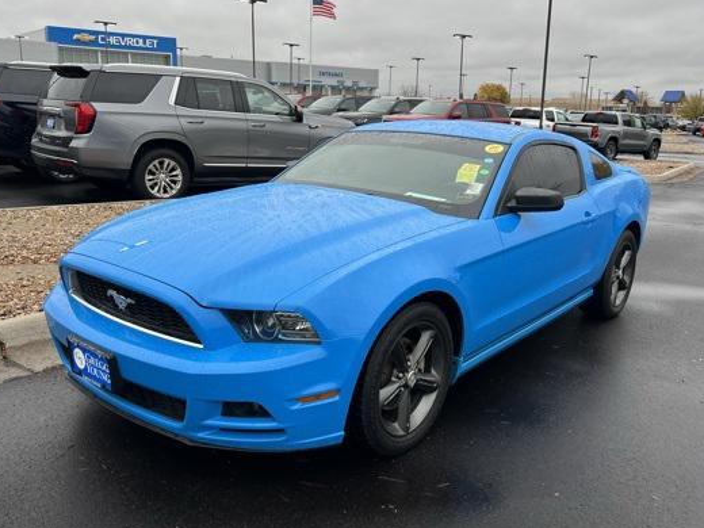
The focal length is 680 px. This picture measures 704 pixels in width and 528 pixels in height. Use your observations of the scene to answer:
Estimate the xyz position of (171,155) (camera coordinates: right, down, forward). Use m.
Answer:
(-2.51, -1.52, 9.40)

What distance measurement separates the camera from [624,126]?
26445mm

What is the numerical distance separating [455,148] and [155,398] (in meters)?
2.42

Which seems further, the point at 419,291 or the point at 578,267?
the point at 578,267

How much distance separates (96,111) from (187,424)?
702 centimetres

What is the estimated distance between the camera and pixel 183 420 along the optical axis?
274cm

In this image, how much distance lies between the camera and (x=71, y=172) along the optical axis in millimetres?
8873

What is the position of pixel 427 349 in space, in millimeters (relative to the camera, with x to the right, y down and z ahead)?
(363, 415, 3286)

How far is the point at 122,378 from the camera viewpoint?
2.83 metres

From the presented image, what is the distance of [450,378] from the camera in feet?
11.4

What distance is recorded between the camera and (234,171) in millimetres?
10152

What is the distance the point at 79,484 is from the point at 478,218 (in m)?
2.31

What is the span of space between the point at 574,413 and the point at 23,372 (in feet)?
10.6

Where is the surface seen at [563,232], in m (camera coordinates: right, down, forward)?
(1.35, -0.20, 4.32)

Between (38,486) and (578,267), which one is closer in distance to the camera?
(38,486)

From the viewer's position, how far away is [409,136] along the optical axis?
178 inches

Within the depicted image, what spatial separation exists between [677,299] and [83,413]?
16.8 feet

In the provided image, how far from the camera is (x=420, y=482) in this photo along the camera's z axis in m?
3.05

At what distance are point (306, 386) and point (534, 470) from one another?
4.08ft

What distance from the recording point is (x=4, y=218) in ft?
24.9

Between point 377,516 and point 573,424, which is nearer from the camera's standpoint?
point 377,516

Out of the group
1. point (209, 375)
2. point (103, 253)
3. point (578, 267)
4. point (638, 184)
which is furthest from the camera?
point (638, 184)

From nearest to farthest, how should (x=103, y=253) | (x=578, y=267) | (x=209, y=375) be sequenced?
(x=209, y=375), (x=103, y=253), (x=578, y=267)
